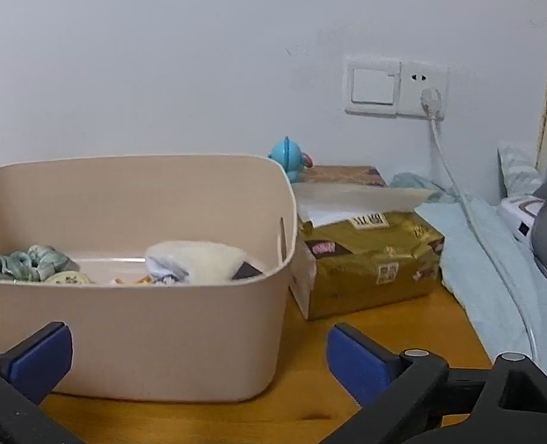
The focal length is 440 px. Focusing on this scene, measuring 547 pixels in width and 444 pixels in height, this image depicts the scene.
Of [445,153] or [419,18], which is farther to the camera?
[445,153]

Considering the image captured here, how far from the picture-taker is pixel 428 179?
28.76 inches

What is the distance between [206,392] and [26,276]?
211mm

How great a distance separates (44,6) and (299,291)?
557mm

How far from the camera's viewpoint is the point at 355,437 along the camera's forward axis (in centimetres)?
6.5

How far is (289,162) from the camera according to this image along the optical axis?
0.598 metres

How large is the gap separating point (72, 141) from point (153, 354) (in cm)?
52.2

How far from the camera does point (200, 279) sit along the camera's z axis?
0.341 m

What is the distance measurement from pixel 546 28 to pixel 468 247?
0.473m

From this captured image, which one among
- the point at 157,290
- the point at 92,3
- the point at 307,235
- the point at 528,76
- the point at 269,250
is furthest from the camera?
the point at 528,76

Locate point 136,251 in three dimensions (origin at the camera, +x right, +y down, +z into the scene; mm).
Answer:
(-139, 30, 438)

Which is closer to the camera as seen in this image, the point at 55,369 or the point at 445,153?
the point at 55,369

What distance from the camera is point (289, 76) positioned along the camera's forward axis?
25.24 inches

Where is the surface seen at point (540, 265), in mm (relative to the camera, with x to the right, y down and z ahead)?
(321, 50, 460)

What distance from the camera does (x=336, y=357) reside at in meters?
0.133

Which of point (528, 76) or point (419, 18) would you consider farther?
point (528, 76)

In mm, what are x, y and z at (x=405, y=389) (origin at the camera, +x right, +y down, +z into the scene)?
(27, 32, 80)

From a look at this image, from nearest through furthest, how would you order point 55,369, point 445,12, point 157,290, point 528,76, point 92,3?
1. point 55,369
2. point 157,290
3. point 92,3
4. point 445,12
5. point 528,76

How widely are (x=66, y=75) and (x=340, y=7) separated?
428mm

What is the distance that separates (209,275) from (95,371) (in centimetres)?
11.8

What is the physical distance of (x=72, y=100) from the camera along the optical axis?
2.057 ft

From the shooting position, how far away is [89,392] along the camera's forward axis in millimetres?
276

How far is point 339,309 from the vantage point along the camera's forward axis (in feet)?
1.251
